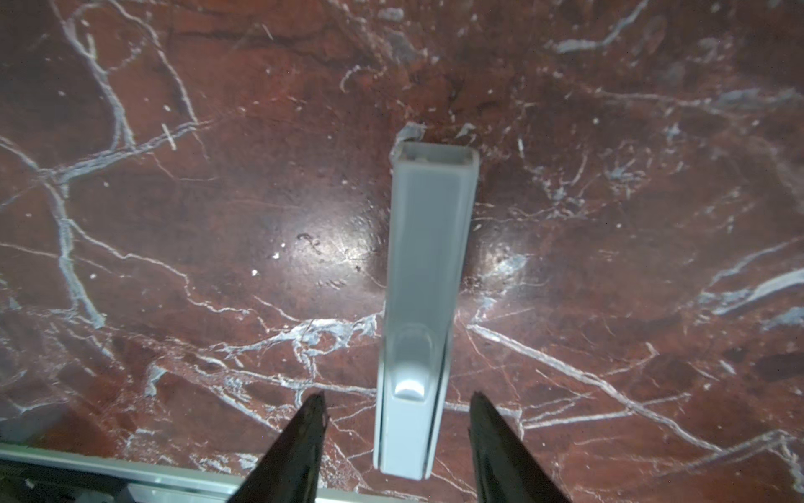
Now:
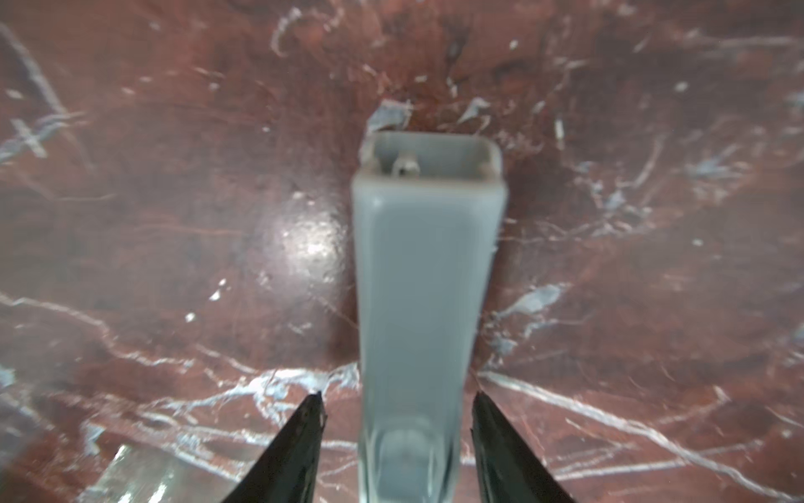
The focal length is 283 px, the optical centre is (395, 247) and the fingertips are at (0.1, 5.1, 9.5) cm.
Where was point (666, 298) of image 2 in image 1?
[601, 267]
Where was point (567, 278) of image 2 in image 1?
[531, 249]
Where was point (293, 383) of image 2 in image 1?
[325, 331]
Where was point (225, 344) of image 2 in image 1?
[276, 296]
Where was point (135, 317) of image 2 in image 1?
[212, 271]
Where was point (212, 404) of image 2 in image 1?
[258, 349]
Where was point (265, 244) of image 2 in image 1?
[318, 217]
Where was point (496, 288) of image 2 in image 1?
[481, 256]
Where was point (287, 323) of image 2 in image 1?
[327, 279]
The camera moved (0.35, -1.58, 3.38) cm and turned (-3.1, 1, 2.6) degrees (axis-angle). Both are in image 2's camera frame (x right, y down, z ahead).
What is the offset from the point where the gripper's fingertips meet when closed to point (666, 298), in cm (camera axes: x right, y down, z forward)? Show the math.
Match in image 1: (601, 267)
Lens distortion: small
Without the rotation = (601, 267) rotated by (3.1, -1, -2.6) degrees = (594, 242)
Shift in x = 594 - 666 = -72 px
Pixels from centre = 594 - 395 = 199 px
Depth = (focal length × move right - pixels from centre × move ahead) / shift = (283 × 0.35 - 199 × 3.38) / (-72) = (99.05 - 672.62) / (-72) = -573.57 / (-72) = 8.0 cm
Right of the camera = (x - centre x) × depth / focal length = (666 - 395) × 8.0 / 283 = 7.7 cm
Down from the camera = (y - centre y) × depth / focal length = (298 - 247) × 8.0 / 283 = 1.4 cm
From the fingertips = (right, down, depth) - fingertips = (7.7, 1.4, 8.0) - (0.1, 5.1, 9.5) = (7.6, -3.7, -1.5) cm
Between the fingers? no
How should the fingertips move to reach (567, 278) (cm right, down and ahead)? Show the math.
Match in image 1: (531, 249)
Lens distortion: small
Without the rotation = (531, 249) rotated by (3.1, -1, -2.6) degrees = (525, 228)
Shift in y = 228 - 278 = -50 px
Pixels from centre = 228 - 247 = -19 px
Depth = (focal length × move down - pixels from centre × move ahead) / shift = (283 × (-1.58) - (-19) × 3.38) / (-50) = (-447.14 - (-64.22)) / (-50) = -382.92 / (-50) = 7.7 cm
Right of the camera = (x - centre x) × depth / focal length = (567 - 395) × 7.7 / 283 = 4.7 cm
Down from the camera = (y - centre y) × depth / focal length = (278 - 247) × 7.7 / 283 = 0.8 cm
From the fingertips = (right, down, depth) - fingertips = (4.7, 0.8, 7.7) - (0.1, 5.1, 9.5) = (4.6, -4.3, -1.8) cm
Between the fingers? no
